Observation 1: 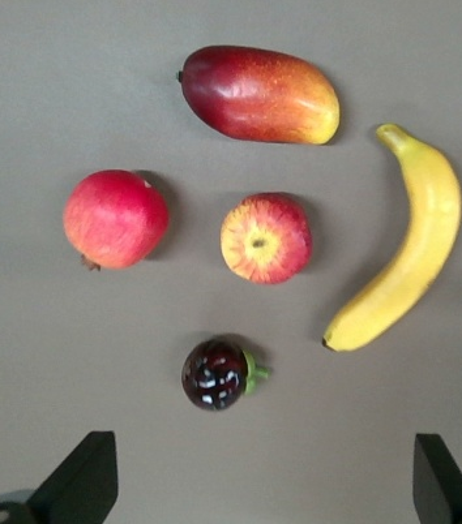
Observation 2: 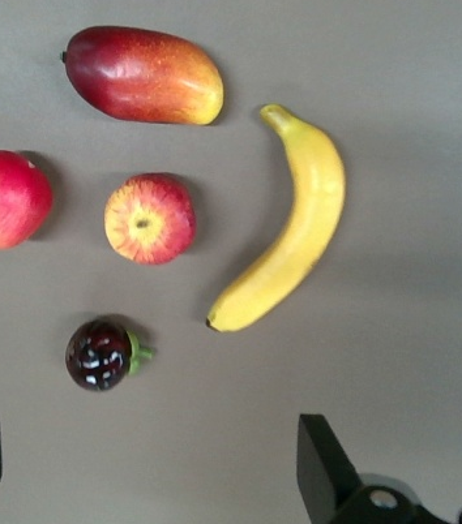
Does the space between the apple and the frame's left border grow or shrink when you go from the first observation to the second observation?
shrink
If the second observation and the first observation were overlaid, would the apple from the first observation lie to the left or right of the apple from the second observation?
right
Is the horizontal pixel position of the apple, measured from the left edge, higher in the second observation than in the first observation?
no
